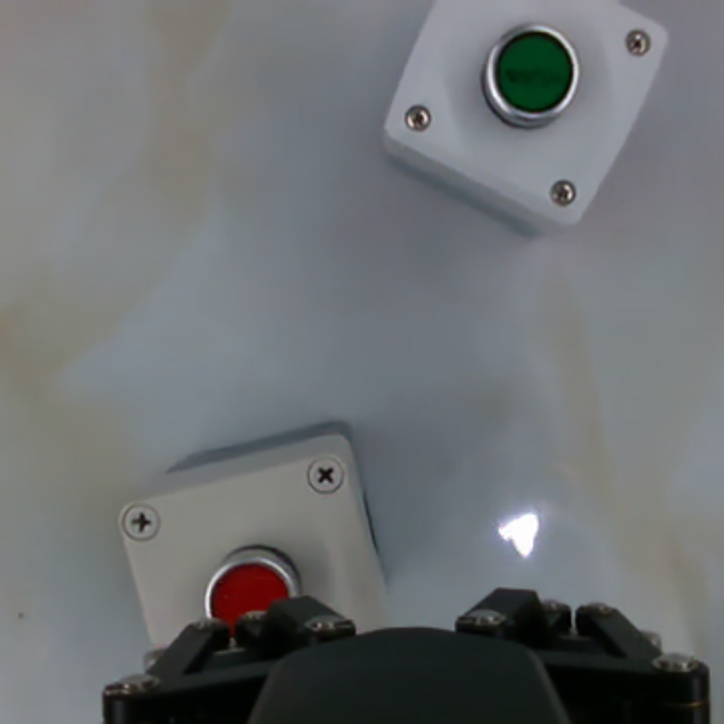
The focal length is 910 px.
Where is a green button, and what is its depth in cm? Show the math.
Position in the image: (535, 61)
Edges: (495, 71), (574, 71)
Span in pixels = 574 - 495 = 79 px
Actual span ≈ 2.4 cm
Distance from the camera = focal length · actual span / span in pixels = 910 · 2.4 / 79 = 27.6 cm
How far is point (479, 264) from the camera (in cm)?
37.1
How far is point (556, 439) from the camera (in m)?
0.379
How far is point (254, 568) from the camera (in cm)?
28.3
